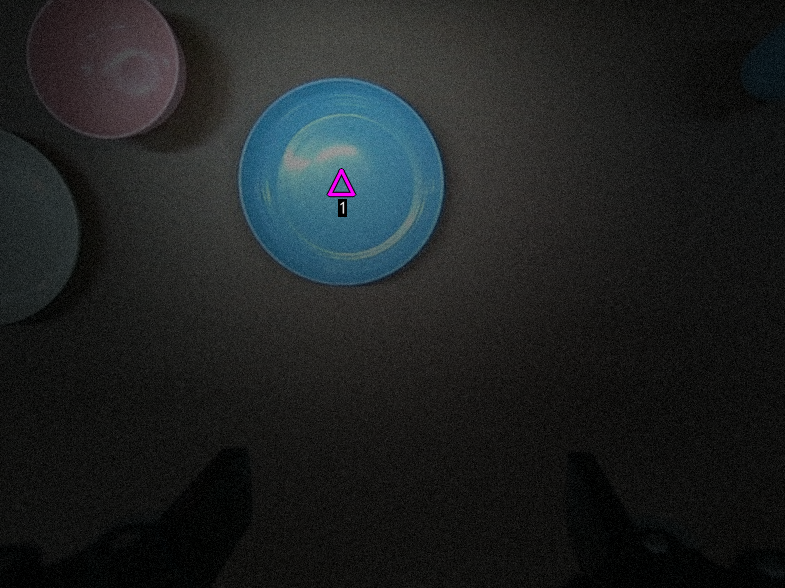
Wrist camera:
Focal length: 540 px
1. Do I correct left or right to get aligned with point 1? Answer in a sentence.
With the gripper as reference, point 1 sits to the left.
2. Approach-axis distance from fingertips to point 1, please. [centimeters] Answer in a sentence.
In the gripper's forward direction, the gap from the tips to point 1 measures 39 centimeters.
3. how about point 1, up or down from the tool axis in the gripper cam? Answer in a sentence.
Pointing the TCP at point 1 means moving it in the image up.
